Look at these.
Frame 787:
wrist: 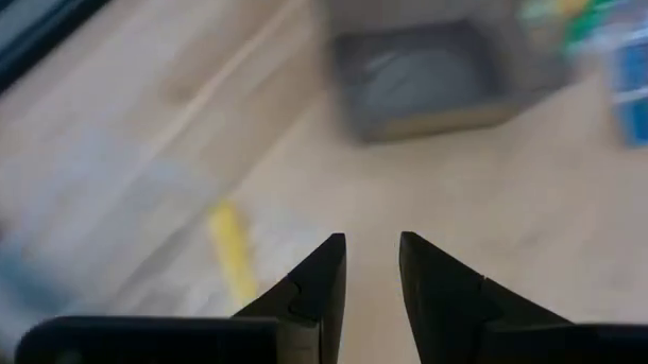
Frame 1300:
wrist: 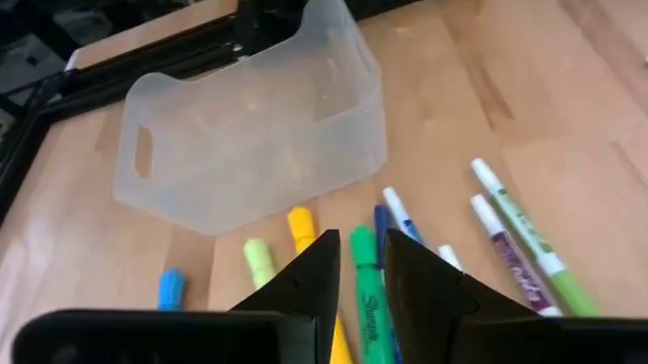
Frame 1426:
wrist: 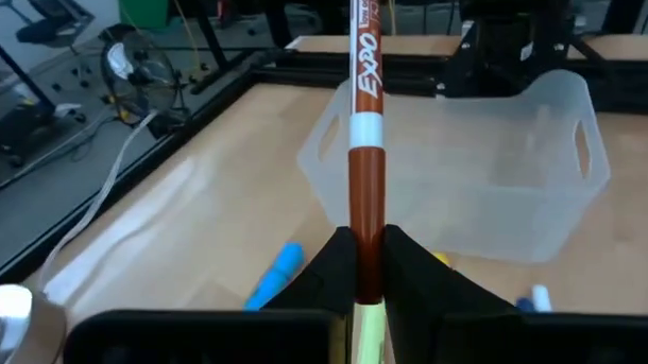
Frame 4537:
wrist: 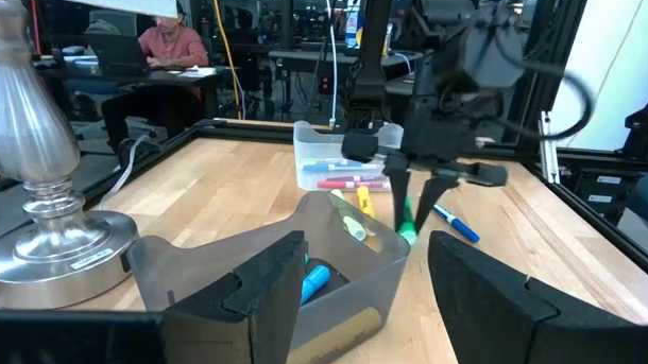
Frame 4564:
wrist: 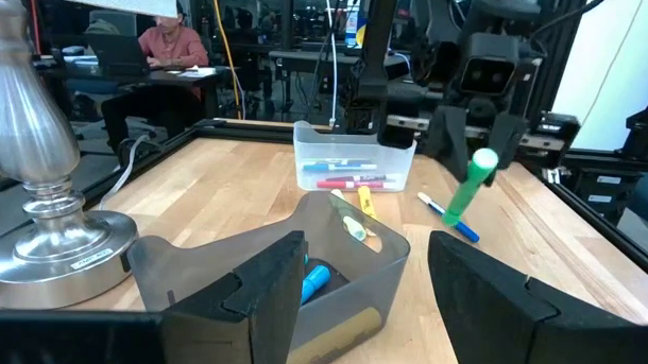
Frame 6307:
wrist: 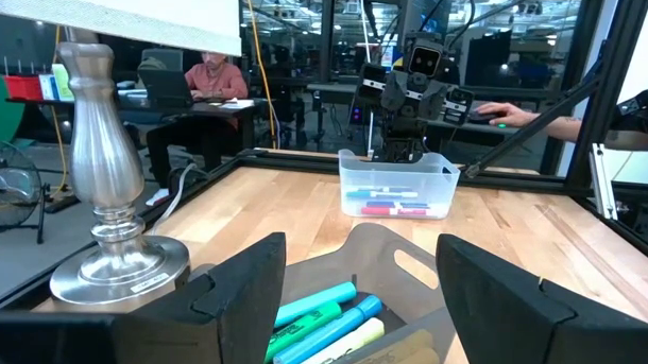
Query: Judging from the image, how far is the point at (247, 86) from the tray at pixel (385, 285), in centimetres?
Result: I get 226.3cm.
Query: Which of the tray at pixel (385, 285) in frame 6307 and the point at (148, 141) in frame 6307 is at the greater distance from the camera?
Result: That would be the point at (148, 141) in frame 6307.
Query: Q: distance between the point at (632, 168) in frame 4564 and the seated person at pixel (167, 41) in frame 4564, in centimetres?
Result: Straight line: 244.3cm.
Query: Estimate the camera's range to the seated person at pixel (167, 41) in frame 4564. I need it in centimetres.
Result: The camera is 225.4cm from the seated person at pixel (167, 41) in frame 4564.
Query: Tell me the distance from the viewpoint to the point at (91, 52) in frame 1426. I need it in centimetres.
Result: Estimated at 298.0cm.
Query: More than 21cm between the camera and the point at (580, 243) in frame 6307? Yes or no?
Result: Yes
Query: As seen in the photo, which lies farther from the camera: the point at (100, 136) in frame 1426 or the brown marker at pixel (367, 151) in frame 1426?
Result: That would be the point at (100, 136) in frame 1426.
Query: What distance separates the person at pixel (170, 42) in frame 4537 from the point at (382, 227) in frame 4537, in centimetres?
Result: Approximately 240.9cm.
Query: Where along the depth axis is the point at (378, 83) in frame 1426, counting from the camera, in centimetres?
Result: The camera is 11.1cm from the point at (378, 83) in frame 1426.
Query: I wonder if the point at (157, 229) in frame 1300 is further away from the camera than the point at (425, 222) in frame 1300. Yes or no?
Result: Yes
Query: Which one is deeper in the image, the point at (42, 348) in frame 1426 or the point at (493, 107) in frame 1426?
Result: the point at (493, 107) in frame 1426
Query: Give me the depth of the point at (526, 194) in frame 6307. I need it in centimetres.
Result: Around 67.0cm.
